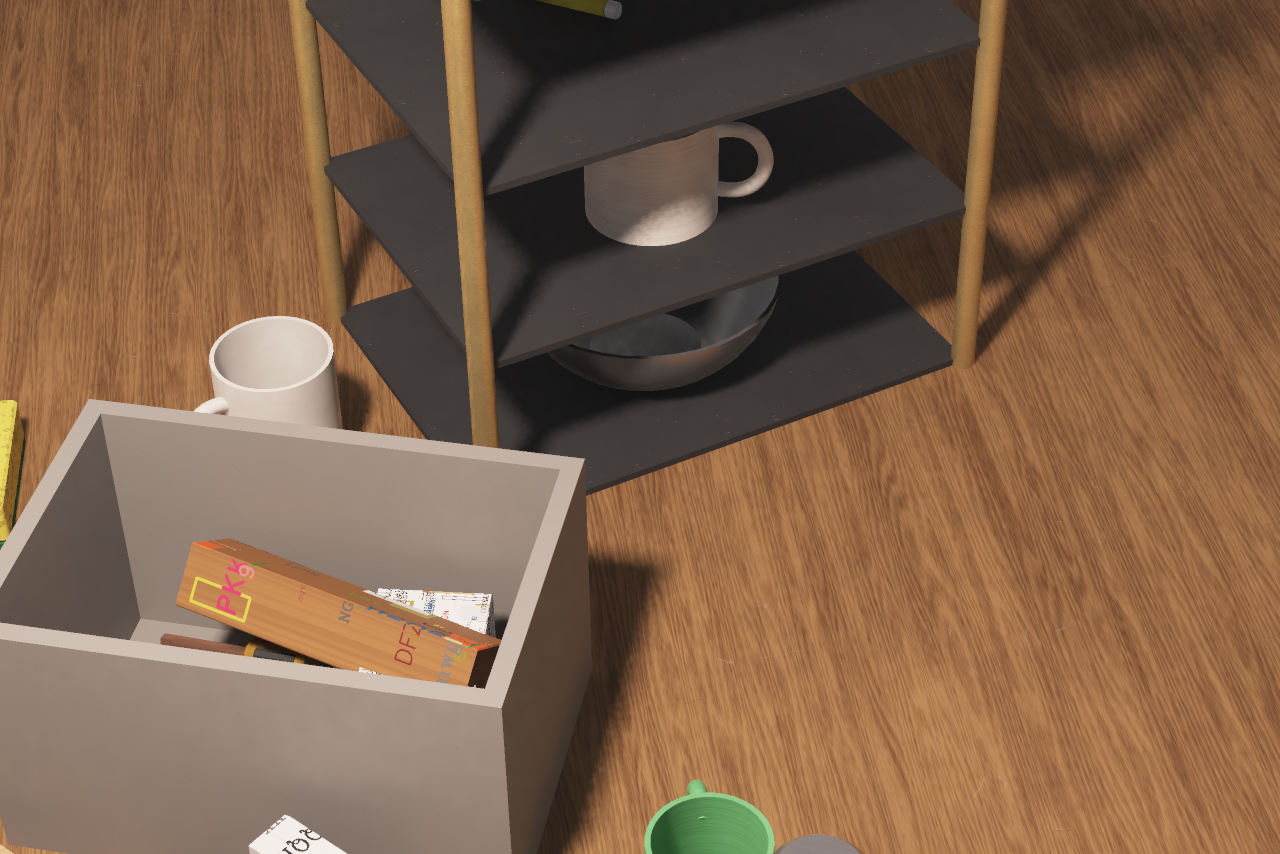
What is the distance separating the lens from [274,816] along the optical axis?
1366mm

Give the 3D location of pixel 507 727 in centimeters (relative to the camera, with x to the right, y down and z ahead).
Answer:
(-6.9, 15.6, 129.5)

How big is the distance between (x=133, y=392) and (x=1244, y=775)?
0.799 metres

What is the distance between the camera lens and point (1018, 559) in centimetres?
160.5

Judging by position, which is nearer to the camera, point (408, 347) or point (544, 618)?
point (544, 618)

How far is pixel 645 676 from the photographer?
1.528 m

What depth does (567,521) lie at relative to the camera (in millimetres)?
1395

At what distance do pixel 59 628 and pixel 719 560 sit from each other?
0.423m

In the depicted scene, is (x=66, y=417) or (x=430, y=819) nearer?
(x=430, y=819)

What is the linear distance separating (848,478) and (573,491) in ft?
1.046

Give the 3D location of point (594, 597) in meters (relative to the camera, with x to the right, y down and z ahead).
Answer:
(-0.029, 0.108, 1.583)

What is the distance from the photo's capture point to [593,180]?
1636 millimetres

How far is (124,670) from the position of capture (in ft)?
4.311

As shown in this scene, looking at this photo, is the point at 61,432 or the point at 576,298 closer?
the point at 576,298

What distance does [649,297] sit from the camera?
1601 millimetres

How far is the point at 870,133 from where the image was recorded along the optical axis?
5.725 ft

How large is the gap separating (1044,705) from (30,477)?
27.21 inches
